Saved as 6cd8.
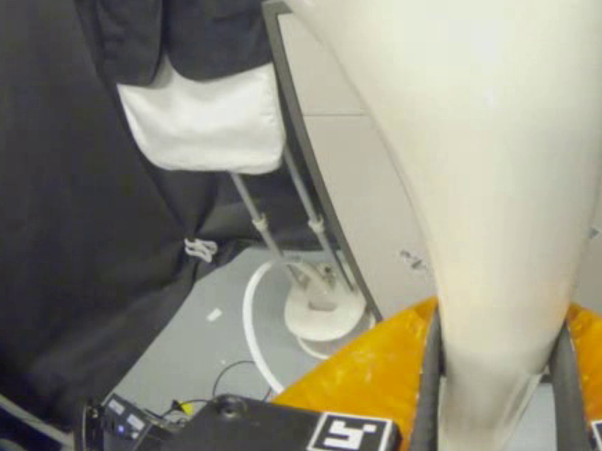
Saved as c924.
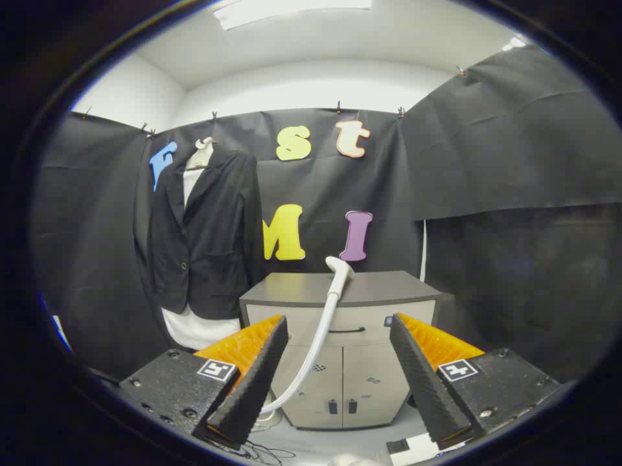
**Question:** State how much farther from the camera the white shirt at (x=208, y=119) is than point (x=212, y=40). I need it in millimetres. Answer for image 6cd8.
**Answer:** 91 millimeters

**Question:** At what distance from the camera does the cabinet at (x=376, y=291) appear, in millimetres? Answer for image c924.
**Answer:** 533 millimeters

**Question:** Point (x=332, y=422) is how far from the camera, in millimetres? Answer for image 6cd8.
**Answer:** 83 millimeters

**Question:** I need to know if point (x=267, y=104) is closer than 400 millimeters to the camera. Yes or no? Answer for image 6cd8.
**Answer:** No

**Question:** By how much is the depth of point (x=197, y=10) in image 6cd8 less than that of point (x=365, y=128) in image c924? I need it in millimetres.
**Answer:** 482 millimeters

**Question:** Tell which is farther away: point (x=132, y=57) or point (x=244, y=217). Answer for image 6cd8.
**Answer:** Point (x=244, y=217)

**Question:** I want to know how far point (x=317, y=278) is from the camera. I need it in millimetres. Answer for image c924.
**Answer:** 687 millimeters

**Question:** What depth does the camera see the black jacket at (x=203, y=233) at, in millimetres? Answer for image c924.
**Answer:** 596 millimeters

